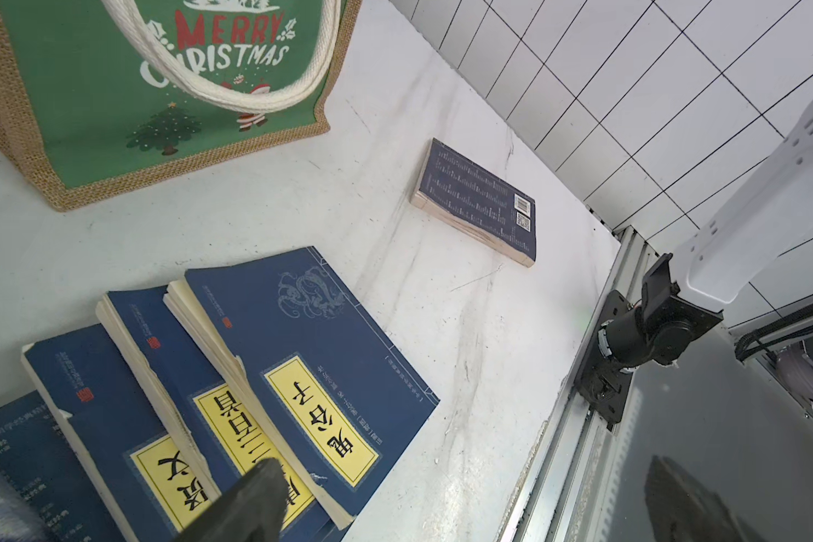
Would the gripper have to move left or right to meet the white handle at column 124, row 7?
My answer: left.
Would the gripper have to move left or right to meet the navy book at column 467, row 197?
My answer: right.
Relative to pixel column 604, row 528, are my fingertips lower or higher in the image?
In the image, the fingertips appear higher than pixel column 604, row 528.
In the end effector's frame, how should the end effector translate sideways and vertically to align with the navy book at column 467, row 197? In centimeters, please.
The gripper should go 1.3 cm right and 5.9 cm down.
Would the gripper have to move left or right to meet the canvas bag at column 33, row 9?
My answer: left.
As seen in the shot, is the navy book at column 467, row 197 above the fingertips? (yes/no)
Yes.
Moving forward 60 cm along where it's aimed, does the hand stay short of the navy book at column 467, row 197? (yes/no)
no
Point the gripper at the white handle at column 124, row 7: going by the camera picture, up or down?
Up from the camera's view.
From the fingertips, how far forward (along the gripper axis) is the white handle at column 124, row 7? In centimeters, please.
Approximately 14.7 cm.
